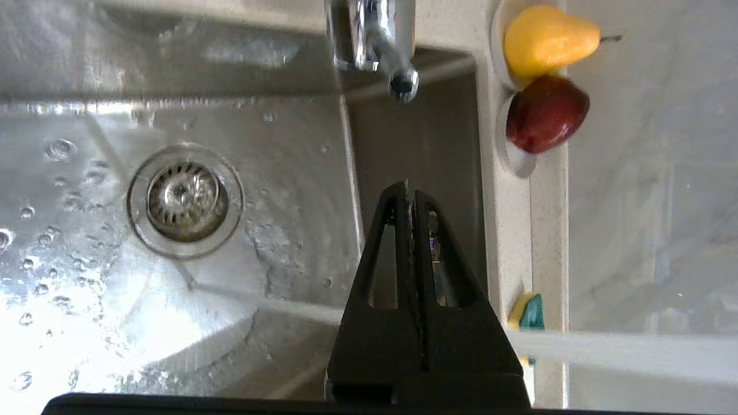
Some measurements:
Operator: Which of the tap or the drain does not have the other one to its right, from the camera's view?
Robot: the tap
Operator: Which side, left or right, should the arm veer to avoid clipping the drain?
Robot: right
Operator: First claim: the tap is closer to the camera than the drain. Second claim: the drain is closer to the camera than the tap. Which should be rejected, the second claim or the first claim?
Robot: the second claim
